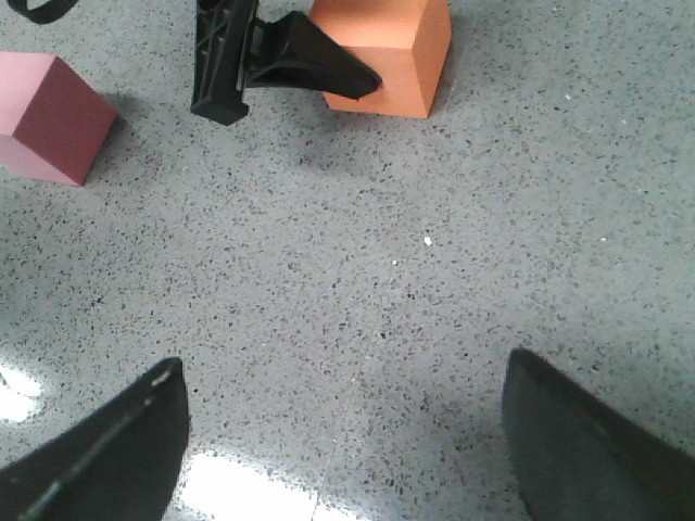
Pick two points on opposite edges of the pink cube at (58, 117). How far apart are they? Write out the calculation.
True size ≈ 7.8 cm
Edge pixels: (58, 58), (58, 181)
Size in pixels = 181 − 58 = 123 px
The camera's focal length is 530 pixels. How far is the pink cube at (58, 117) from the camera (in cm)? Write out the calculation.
Depth = focal length × true size ÷ size in pixels = 530 × 7.8 ÷ 123 = 33.6 cm
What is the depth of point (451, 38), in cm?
31.9
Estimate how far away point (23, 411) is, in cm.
30.3
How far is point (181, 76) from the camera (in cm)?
37.5
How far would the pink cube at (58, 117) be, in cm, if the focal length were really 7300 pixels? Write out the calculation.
Depth = focal length × true size ÷ size in pixels = 7300 × 7.8 ÷ 123 = 462.9 cm
